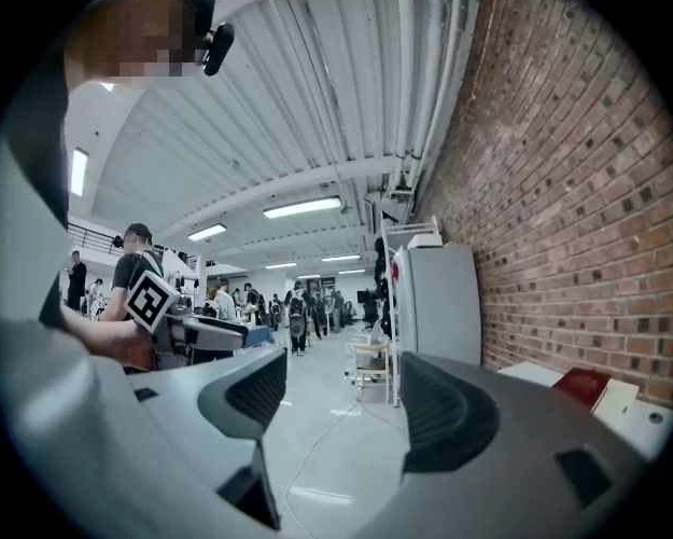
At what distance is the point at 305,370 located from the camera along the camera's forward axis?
2.457 m

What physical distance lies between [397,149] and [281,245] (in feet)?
10.824

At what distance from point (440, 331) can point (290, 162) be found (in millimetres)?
2536

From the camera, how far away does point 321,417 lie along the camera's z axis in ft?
4.129

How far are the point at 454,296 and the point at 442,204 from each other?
3.660 ft

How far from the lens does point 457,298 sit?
962mm

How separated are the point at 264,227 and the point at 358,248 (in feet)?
7.642

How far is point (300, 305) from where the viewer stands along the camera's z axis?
3419mm

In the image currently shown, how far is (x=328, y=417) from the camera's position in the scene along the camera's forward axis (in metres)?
1.257

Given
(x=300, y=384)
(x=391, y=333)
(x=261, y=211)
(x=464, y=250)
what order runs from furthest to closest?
(x=261, y=211)
(x=300, y=384)
(x=391, y=333)
(x=464, y=250)

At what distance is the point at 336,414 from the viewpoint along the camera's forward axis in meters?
1.304

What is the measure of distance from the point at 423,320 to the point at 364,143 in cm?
205.3

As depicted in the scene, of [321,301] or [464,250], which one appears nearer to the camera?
[464,250]

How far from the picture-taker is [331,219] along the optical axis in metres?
3.409

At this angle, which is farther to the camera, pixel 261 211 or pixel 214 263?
pixel 214 263

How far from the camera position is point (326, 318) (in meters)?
3.872

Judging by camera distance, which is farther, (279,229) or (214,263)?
(214,263)

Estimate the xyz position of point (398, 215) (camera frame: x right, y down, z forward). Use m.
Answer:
(1.098, -0.966, 2.669)

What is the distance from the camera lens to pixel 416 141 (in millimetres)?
1216

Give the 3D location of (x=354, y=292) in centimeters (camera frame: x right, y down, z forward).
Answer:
(46.1, 58.6, 402.8)

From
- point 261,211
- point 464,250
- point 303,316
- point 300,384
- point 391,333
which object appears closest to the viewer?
point 464,250

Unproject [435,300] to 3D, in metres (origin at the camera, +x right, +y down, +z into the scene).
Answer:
(0.679, 0.210, 0.992)

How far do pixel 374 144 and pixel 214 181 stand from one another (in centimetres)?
239.6
